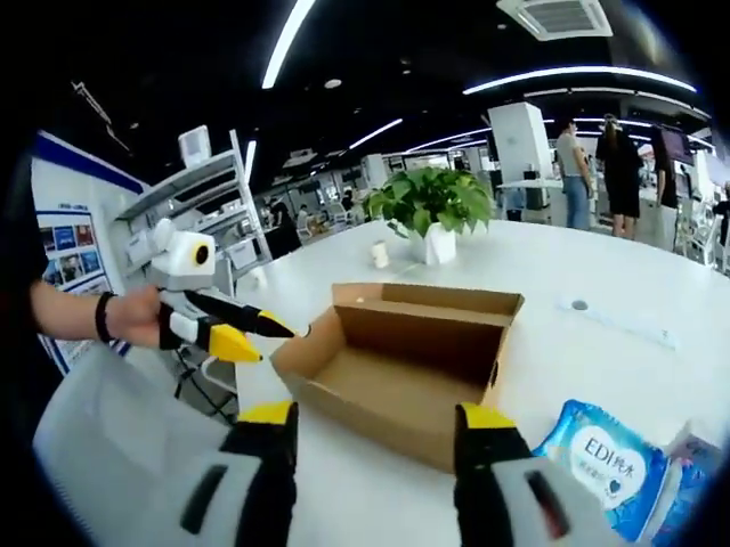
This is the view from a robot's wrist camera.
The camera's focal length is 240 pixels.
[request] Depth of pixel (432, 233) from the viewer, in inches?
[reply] About 26.1 in from the camera.
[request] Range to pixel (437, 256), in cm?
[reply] Maybe 70.5 cm.
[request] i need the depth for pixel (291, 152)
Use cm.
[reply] The camera is 470.4 cm from pixel (291, 152).
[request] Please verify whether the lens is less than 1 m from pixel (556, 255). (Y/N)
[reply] Y.
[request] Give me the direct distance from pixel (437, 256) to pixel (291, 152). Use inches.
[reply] Estimated: 219.4 in.
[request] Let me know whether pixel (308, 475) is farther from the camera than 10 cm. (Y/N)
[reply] Y.
